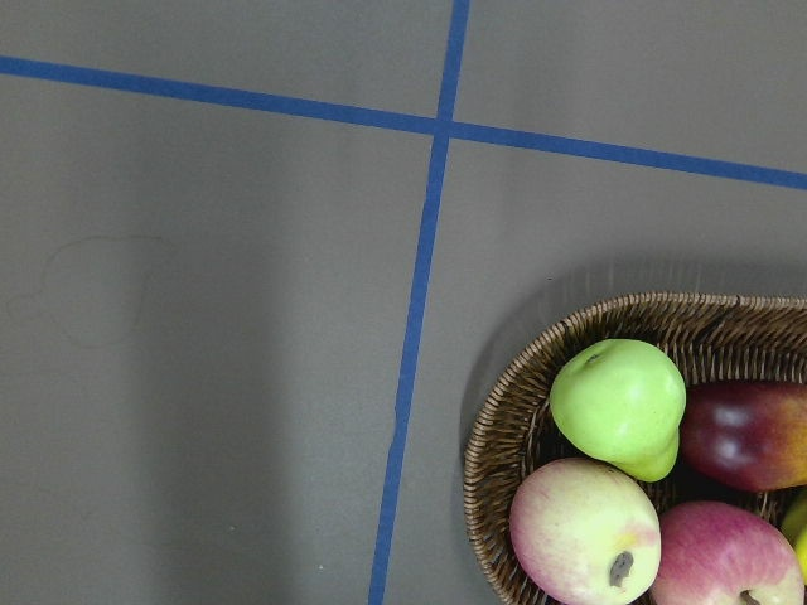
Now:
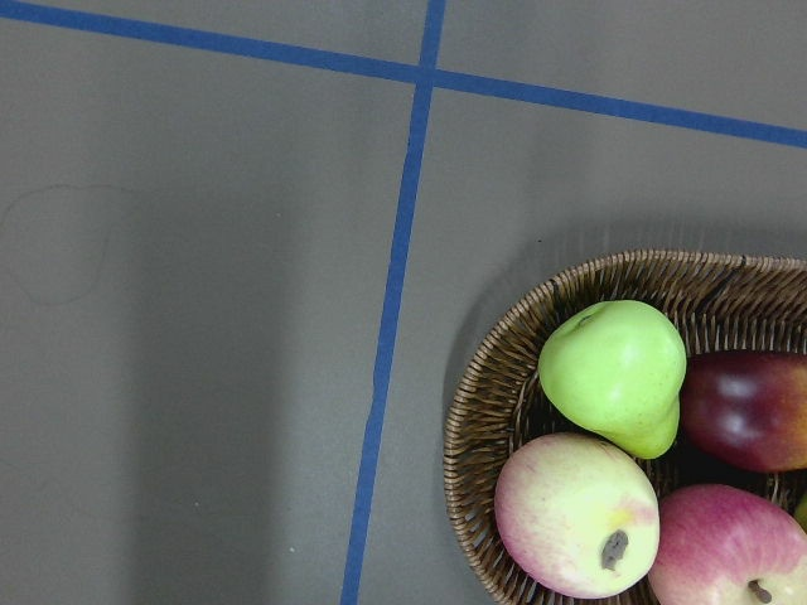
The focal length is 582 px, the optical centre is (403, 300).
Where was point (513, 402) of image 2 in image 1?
[525, 429]
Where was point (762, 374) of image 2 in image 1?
[754, 405]
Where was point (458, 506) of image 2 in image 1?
[477, 528]
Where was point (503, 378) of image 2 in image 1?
[517, 409]
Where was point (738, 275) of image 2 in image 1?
[733, 312]
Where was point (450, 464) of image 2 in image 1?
[470, 491]
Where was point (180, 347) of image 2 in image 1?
[216, 383]
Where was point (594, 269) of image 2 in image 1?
[602, 311]
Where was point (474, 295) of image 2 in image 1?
[489, 330]
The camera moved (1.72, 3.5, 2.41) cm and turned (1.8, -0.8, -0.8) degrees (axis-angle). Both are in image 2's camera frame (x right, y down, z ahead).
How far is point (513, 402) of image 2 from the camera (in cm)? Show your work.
Same point in image 1: (525, 429)
Lens distortion: small
Corrected for the turn = (525, 429) rotated by (-1.8, 0.8, 0.8) degrees = (533, 451)
Disparity in y = 451 - 402 = 49 px
Pixels from centre = 451 - 300 = 151 px
Depth = (focal length · move down - pixels from centre · move ahead) / disparity = (582 · 3.5 - 151 · 2.41) / 49 = (2037 - 363.91) / 49 = 1673.09 / 49 = 34.1 cm
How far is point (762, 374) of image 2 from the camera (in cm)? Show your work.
Same point in image 1: (754, 405)
Lens distortion: small
Corrected for the turn = (754, 405) rotated by (-1.8, 0.8, 0.8) degrees = (766, 430)
Disparity in y = 430 - 374 = 56 px
Pixels from centre = 430 - 300 = 130 px
Depth = (focal length · move down - pixels from centre · move ahead) / disparity = (582 · 3.5 - 130 · 2.41) / 56 = (2037 - 313.3) / 56 = 1723.7 / 56 = 30.8 cm
